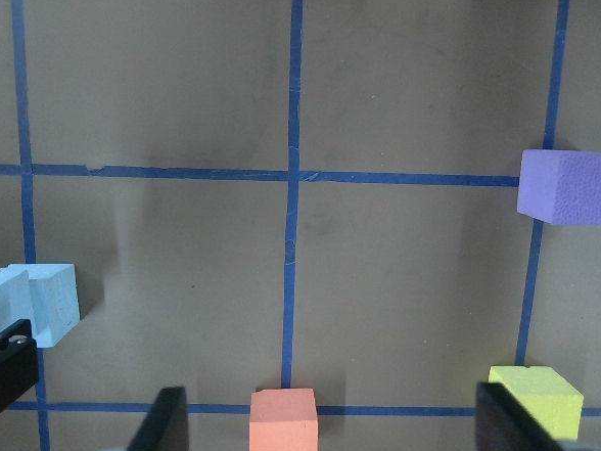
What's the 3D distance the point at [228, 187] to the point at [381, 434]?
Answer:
0.30m
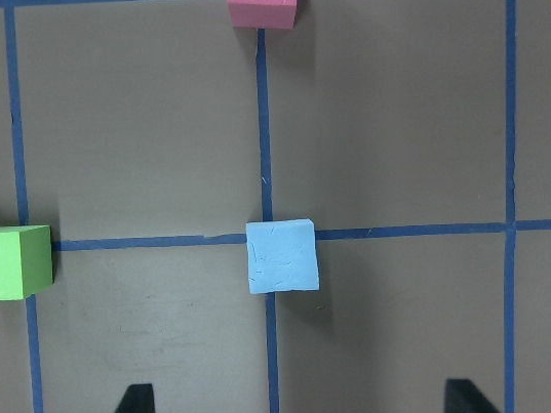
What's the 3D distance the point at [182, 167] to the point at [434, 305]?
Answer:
0.29m
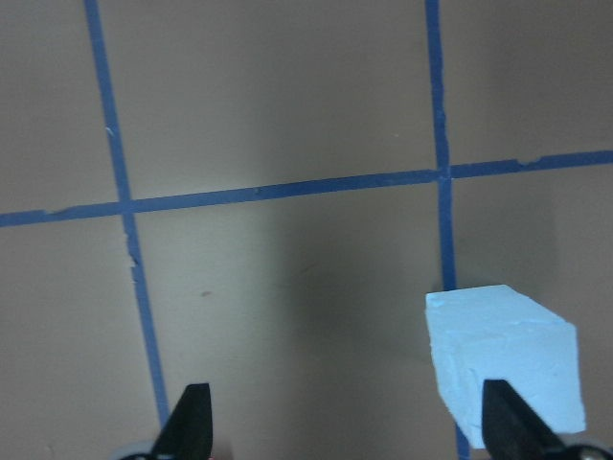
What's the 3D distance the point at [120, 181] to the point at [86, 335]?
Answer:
0.13m
